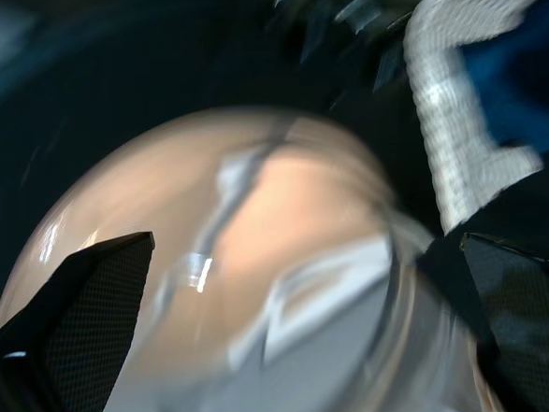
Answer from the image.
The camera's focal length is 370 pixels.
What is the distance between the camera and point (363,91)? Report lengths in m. about 0.246 meters
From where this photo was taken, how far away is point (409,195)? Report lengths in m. about 0.262 meters
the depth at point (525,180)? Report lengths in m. about 0.206 meters
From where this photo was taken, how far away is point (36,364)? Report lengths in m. about 0.057 meters
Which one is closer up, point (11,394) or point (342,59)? point (11,394)
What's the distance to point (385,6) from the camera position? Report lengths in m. about 0.249 meters
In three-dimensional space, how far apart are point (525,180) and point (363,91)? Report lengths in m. about 0.110 meters
